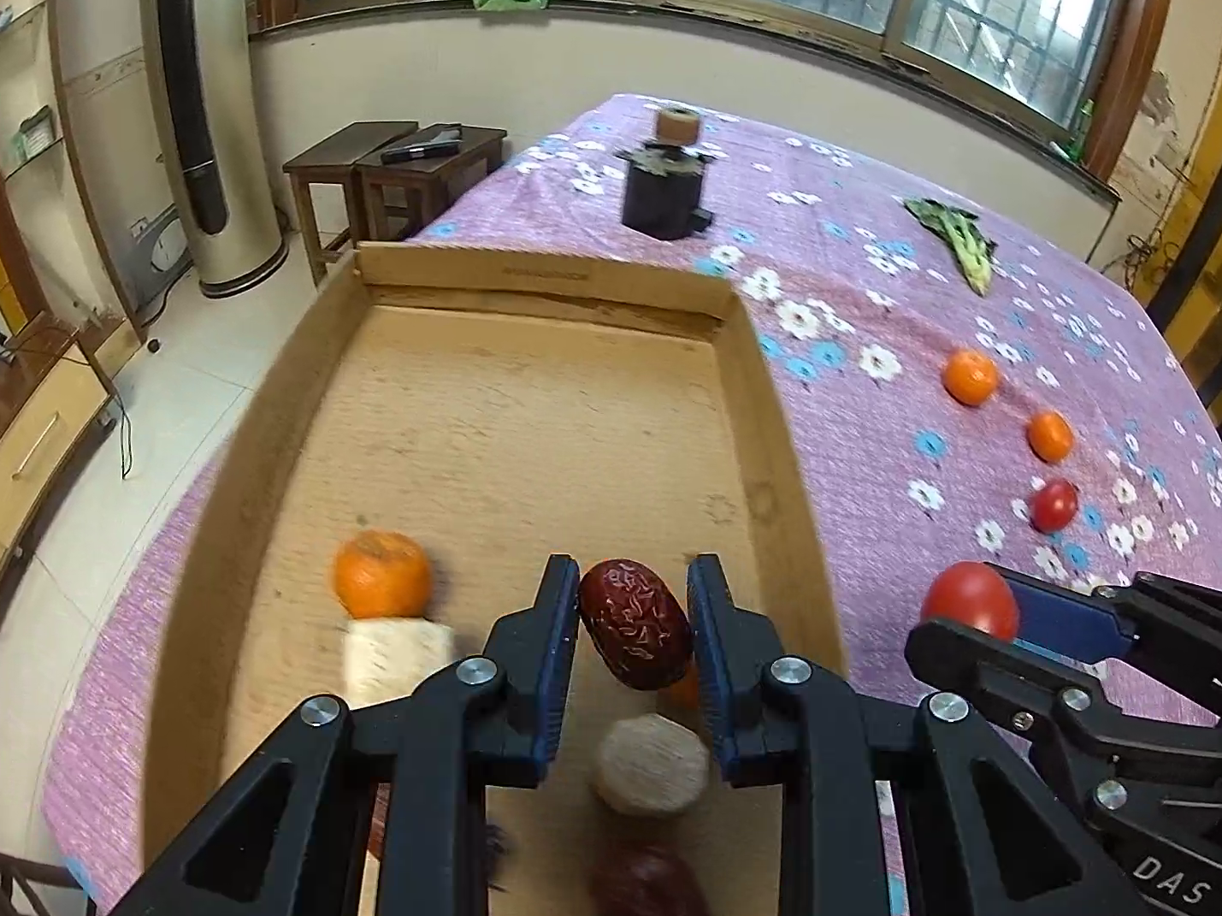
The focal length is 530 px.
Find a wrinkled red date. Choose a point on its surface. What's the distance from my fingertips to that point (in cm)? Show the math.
Where the fingertips would meet: at (630, 571), depth ~ 13.1 cm
Wrinkled red date: at (636, 620), depth ~ 10.8 cm
Forward = object depth - fingertip depth = 10.8 - 13.1 = -2.3 cm
Right of the fingertips ~ 0.1 cm
Down from the fingertips ~ 0.5 cm
Total distance = sqrt(forward**2 + right**2 + down**2) = sqrt((-2.3)**2 + 0.1**2 + 0.5**2) = 2.4 cm
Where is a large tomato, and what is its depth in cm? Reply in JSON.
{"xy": [968, 593], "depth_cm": 11.1}
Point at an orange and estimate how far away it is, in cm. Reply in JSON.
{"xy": [384, 574], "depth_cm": 14.2}
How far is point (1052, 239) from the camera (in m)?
1.07
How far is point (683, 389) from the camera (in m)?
0.26
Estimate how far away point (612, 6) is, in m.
0.98
